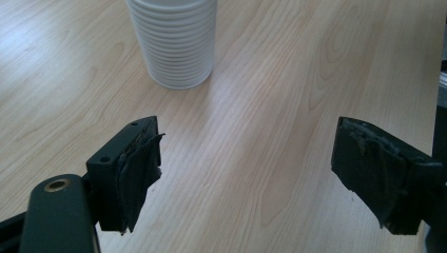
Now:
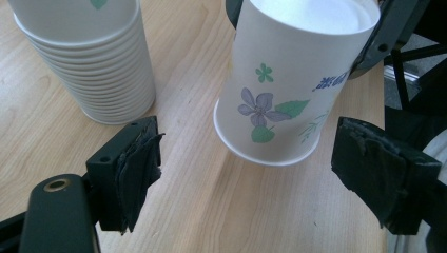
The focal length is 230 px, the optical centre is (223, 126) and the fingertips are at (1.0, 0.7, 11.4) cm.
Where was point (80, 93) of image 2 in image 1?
[152, 53]
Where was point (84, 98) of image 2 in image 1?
[155, 59]
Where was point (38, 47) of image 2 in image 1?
[129, 5]
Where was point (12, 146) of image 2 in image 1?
[93, 97]
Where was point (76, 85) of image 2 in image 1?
[150, 45]
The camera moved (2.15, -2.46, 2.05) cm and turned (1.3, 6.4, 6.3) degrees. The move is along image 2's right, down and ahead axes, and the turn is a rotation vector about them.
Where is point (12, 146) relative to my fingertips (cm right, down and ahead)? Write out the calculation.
Same point in image 1: (93, 97)
Lens distortion: small
Corrected for the turn = (93, 97) rotated by (-1.3, -6.4, -6.3) degrees = (55, 117)
Shift in x = 55 - 12 = 43 px
Pixels from centre = 55 - 223 = -168 px
Depth = (focal length * move right - pixels from centre * move ahead) / shift = (230 * 2.15 - (-168) * 2.05) / 43 = (494.5 - (-344.4)) / 43 = 838.9 / 43 = 19.5 cm
Right of the camera ≈ -18.2 cm
Down from the camera ≈ 1.7 cm
Offset = (right, down, depth) - fingertips = (-18.2, 1.7, 19.5) - (1.0, 0.7, 11.4) = (-19.2, 1.0, 8.1) cm
Between the fingers? no
